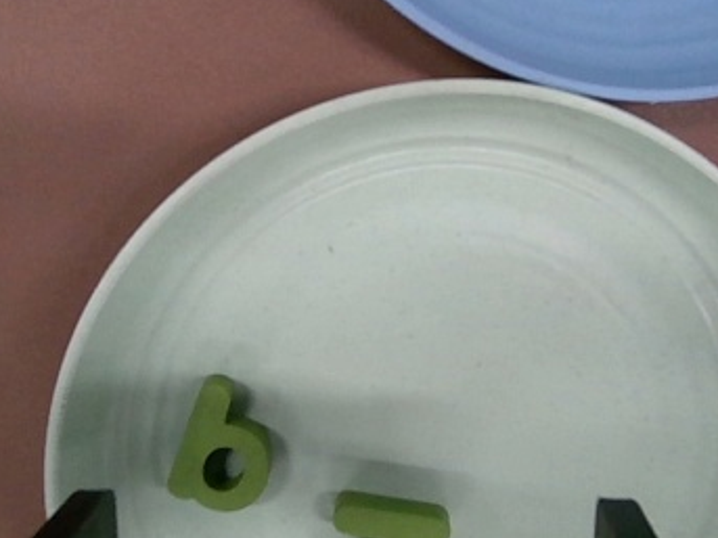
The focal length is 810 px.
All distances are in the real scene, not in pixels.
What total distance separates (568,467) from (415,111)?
0.108 meters

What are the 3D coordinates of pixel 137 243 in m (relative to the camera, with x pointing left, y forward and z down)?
(0.049, 0.185, -0.006)

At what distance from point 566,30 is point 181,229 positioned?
104 mm

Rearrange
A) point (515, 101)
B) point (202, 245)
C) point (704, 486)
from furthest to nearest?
point (704, 486) > point (202, 245) > point (515, 101)

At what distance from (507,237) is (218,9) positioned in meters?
0.093

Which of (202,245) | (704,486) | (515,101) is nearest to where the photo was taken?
(515,101)

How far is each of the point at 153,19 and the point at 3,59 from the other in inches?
1.52

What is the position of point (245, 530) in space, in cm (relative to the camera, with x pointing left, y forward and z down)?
(3.0, 22.5, 7.1)

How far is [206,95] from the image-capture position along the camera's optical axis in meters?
0.206

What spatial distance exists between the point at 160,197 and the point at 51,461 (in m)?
0.068

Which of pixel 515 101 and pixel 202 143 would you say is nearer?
pixel 515 101

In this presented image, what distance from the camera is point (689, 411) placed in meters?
0.219

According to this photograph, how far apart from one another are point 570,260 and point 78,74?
13.4 cm

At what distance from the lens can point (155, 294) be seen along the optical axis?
0.661 ft

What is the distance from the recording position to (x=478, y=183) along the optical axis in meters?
0.204

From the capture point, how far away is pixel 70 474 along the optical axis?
199mm

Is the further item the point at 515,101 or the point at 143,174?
the point at 143,174

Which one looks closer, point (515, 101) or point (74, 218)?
point (515, 101)

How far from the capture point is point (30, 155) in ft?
0.686

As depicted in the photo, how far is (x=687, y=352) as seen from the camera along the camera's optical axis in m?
0.214

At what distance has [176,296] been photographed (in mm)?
206

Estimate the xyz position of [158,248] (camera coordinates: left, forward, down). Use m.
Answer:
(0.046, 0.190, -0.005)

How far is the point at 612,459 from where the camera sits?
8.77 inches
